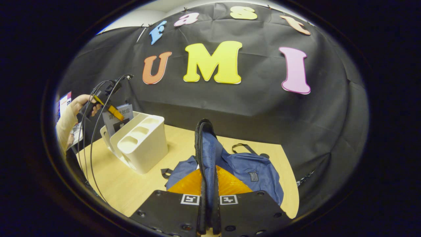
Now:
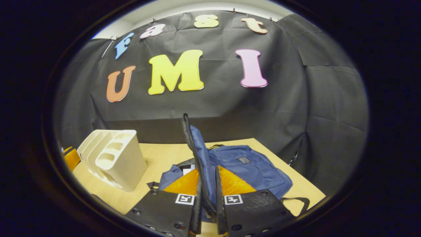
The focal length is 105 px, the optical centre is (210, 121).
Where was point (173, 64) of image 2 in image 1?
[210, 54]
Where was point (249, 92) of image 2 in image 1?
[289, 96]
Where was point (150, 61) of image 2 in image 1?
[186, 48]
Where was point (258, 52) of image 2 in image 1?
[304, 54]
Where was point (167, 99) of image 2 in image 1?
[202, 88]
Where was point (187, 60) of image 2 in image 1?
[225, 51]
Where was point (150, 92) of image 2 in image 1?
[185, 79]
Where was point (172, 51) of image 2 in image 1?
[210, 40]
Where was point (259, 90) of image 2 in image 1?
[300, 96]
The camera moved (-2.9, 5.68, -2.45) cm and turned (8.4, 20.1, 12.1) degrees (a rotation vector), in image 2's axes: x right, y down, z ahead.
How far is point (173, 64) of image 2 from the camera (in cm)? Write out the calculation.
Match in image 1: (210, 54)
Lens distortion: too large to triangulate
Depth ≈ 52.5 cm
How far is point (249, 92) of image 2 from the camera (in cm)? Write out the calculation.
Match in image 1: (289, 96)
Lens distortion: too large to triangulate
Depth ≈ 55.9 cm
